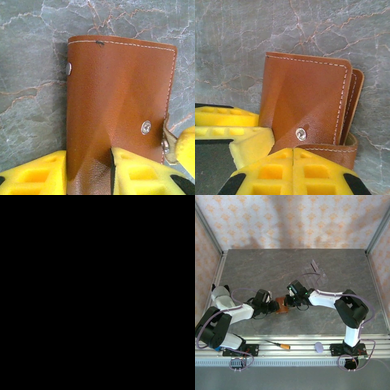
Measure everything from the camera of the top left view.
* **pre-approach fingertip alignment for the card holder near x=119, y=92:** Right 1.5 cm and up 3.6 cm.
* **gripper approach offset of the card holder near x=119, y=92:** 1.0 cm.
